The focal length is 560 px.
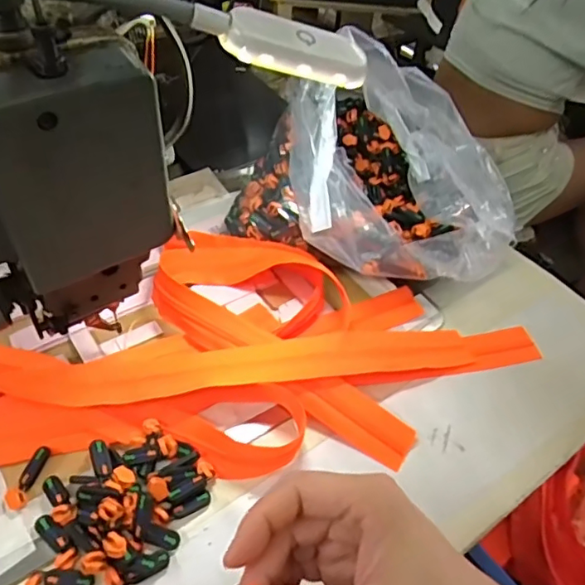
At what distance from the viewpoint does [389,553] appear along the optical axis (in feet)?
0.795

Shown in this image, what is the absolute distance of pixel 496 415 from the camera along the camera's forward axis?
1.353 feet

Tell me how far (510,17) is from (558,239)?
595 mm

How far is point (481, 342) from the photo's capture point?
0.449 m

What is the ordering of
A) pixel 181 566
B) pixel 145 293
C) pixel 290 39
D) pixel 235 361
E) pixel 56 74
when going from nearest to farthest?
pixel 56 74
pixel 290 39
pixel 181 566
pixel 235 361
pixel 145 293

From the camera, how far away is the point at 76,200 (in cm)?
26.2

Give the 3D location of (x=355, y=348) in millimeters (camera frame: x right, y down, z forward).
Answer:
(46, 41, 405)

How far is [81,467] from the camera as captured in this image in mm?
353

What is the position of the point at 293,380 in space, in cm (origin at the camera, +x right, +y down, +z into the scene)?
(0.1, 6.1, 38.4)

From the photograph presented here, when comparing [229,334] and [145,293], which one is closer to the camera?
[229,334]

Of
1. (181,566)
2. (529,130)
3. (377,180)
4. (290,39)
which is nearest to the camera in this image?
(290,39)

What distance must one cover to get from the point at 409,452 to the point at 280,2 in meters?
0.423

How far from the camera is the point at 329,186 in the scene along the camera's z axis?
1.323 ft

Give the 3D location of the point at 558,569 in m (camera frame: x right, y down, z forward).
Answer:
(0.280, 0.292, 0.585)

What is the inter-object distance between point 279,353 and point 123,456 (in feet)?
0.399

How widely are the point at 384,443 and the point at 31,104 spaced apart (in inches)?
11.58

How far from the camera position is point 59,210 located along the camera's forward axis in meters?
0.261

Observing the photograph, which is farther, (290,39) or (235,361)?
(235,361)

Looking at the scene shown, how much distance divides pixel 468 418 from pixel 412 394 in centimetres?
4.4

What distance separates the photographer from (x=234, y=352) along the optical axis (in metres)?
0.388

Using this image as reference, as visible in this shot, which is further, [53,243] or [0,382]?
[0,382]

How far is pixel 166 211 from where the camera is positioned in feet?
0.988

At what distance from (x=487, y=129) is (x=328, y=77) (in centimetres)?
78.6
